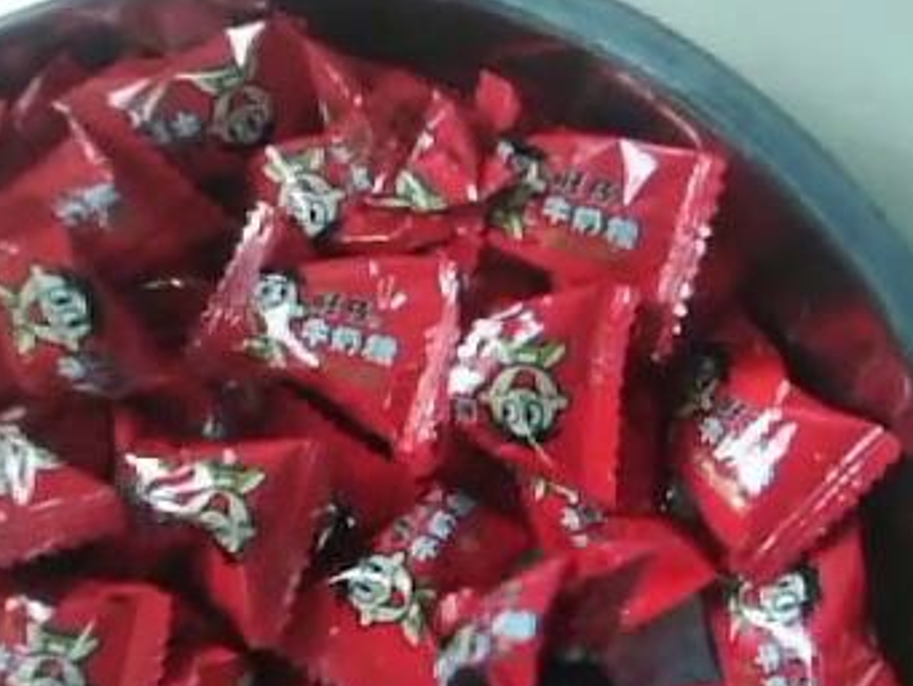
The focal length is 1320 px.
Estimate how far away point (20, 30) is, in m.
0.20
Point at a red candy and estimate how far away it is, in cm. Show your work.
Position in the image: (772, 464)
Edges: (688, 393), (831, 522)
Size in the image = √((831 - 688)² + (522 - 393)²) = 193 px
Physical size ≈ 2.8 cm
Depth = focal length · physical size / size in the image = 1320 · 2.8 / 193 = 19.2 cm
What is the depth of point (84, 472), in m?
0.19
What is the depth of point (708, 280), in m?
0.19
